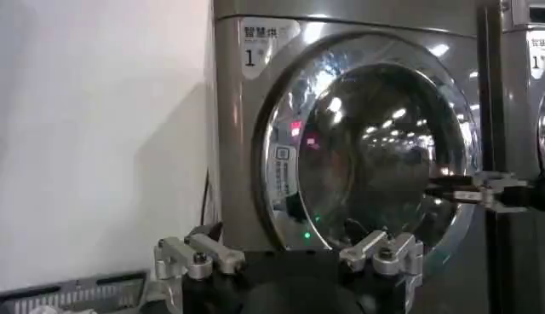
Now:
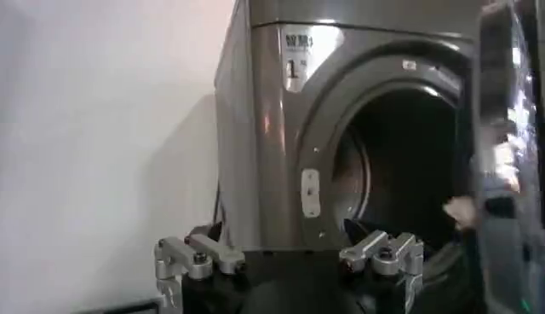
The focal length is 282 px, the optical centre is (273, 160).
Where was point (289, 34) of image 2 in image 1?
[247, 26]
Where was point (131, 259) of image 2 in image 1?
[125, 236]
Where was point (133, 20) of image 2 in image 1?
[127, 12]
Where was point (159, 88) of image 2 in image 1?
[152, 77]
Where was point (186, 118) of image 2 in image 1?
[178, 106]
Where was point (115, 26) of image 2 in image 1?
[110, 18]
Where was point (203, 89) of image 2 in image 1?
[195, 78]
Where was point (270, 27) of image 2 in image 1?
[230, 20]
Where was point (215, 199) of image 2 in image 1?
[205, 182]
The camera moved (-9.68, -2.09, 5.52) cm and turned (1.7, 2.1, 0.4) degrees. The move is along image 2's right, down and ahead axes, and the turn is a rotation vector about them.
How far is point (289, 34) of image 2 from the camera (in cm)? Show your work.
Same point in image 1: (247, 26)
Lens distortion: small
Without the rotation = (247, 26) rotated by (-1.7, -2.1, -0.4) degrees = (236, 36)
Shift in x = 236 - 289 = -53 px
Pixels from centre = 236 - 273 = -37 px
Depth = (focal length × move right - pixels from centre × move ahead) / shift = (282 × (-9.68) - (-37) × 5.52) / (-53) = (-2729.76 - (-204.24)) / (-53) = -2525.52 / (-53) = 47.7 cm
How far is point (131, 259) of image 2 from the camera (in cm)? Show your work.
Same point in image 1: (125, 236)
Lens distortion: small
Without the rotation = (125, 236) rotated by (-1.7, -2.1, -0.4) degrees = (111, 248)
Shift in x = 111 - 131 = -20 px
Pixels from centre = 111 - 273 = -162 px
Depth = (focal length × move right - pixels from centre × move ahead) / shift = (282 × (-9.68) - (-162) × 5.52) / (-20) = (-2729.76 - (-894.24)) / (-20) = -1835.52 / (-20) = 91.8 cm
